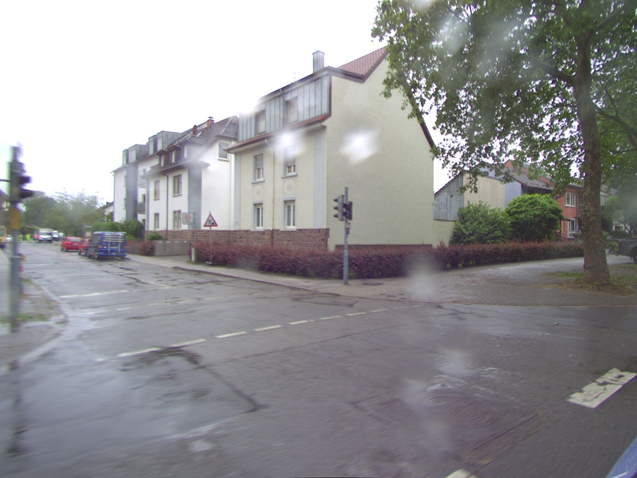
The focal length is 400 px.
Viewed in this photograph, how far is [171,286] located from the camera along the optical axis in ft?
42.6

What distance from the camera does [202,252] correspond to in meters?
23.6

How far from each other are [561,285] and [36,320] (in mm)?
13502

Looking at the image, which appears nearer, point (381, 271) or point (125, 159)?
point (381, 271)

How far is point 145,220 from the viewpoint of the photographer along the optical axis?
40994 mm

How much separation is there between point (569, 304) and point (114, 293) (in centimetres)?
1212

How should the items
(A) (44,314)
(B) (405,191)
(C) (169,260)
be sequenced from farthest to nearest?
(C) (169,260)
(B) (405,191)
(A) (44,314)

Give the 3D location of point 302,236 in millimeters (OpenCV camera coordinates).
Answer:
(-864, -144, 21777)

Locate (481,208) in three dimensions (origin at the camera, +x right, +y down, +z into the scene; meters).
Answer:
(12.04, -2.12, 28.62)

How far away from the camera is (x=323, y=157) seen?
20.5m

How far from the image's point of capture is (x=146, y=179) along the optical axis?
134 feet

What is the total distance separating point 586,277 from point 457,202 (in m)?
19.1

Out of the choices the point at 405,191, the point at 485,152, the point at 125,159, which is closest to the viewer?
the point at 485,152

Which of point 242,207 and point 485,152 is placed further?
point 242,207

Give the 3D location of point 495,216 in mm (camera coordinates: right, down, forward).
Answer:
(12577, -1512, 27522)

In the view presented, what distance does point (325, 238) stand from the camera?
20428mm

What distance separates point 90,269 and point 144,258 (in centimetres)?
912

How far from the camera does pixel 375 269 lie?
14.8 meters

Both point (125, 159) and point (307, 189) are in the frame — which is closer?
point (307, 189)

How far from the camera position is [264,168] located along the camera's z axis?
2471cm

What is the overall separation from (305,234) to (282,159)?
471cm

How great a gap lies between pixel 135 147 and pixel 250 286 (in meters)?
44.2

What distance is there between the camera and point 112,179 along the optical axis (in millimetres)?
54455
